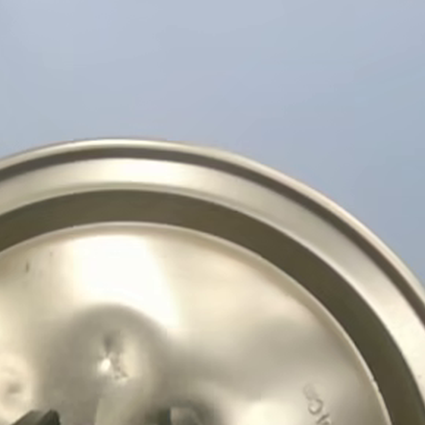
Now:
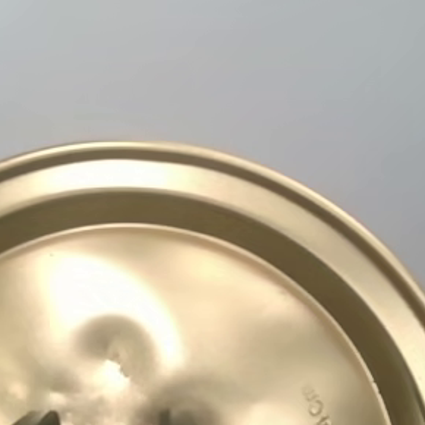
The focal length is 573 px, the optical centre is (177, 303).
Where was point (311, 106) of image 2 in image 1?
[410, 148]
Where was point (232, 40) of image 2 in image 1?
[333, 69]
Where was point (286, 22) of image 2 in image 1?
[394, 58]
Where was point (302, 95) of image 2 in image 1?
[402, 136]
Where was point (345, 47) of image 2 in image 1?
out of view
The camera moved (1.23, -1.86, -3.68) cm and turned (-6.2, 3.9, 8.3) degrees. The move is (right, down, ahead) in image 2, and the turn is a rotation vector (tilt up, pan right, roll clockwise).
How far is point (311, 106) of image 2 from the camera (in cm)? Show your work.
Same point in image 1: (410, 148)
Lens distortion: small
Corrected for the turn = (410, 148) rotated by (6.2, -3.9, -8.3) degrees = (344, 54)
Shift in y = 54 - 106 = -52 px
Pixels from centre = 54 - 303 = -249 px
Depth = (focal length × move down - pixels from centre × move ahead) / shift = (573 × (-1.86) - (-249) × (-3.68)) / (-52) = (-1065.78 - 916.32) / (-52) = -1982.1 / (-52) = 38.1 cm
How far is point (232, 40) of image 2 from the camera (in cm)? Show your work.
Same point in image 1: (333, 69)
Lens distortion: small
Corrected for the turn = (333, 69) rotated by (6.2, -3.9, -8.3) degrees = (258, -21)
Shift in y = -21 - 40 = -61 px
Pixels from centre = -21 - 303 = -324 px
Depth = (focal length × move down - pixels from centre × move ahead) / shift = (573 × (-1.86) - (-324) × (-3.68)) / (-61) = (-1065.78 - 1192.32) / (-61) = -2258.1 / (-61) = 37.0 cm
